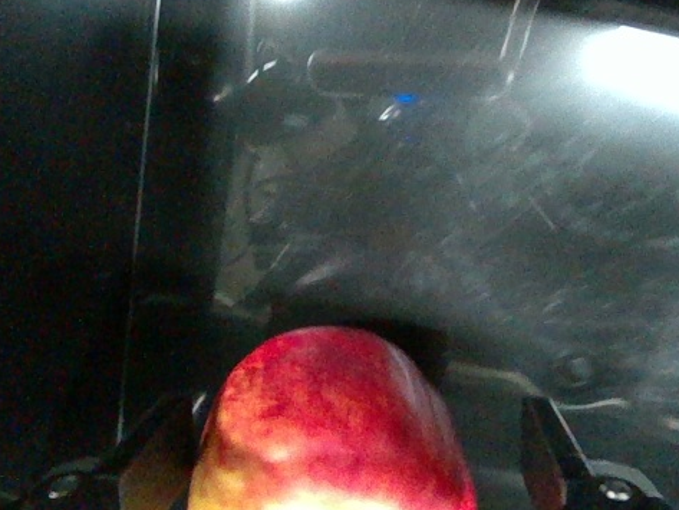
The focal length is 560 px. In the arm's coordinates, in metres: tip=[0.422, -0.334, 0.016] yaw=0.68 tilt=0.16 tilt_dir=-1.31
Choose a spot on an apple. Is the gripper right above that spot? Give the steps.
Apple: pixel (332, 456)
Where the gripper would land: (365, 387)
Error right in the image ≈ 0.000 m
Error up in the image ≈ 0.021 m (as if seen from straight overhead; perspective puts the point's pixel below the landing spot)
Image right, in the arm's axes = (cos(yaw), sin(yaw)) = (cos(0.68), sin(0.68)) = (0.778, 0.629)
Image up, in the arm's axes = (-sin(yaw), cos(yaw)) = (-0.629, 0.778)
Move = error right · image right + error up · image up = 0.000 · (0.778, 0.629) + 0.021 · (-0.629, 0.778) = (-0.013, 0.016) m
New position = tip + move = (0.422, -0.334) + (-0.013, 0.016) = (0.409, -0.318) m
Distance to move = √((-0.013)² + 0.016²) = 0.021 m
Lined up (within 0.02 m)? 0.021 ≥ 0.02, so no
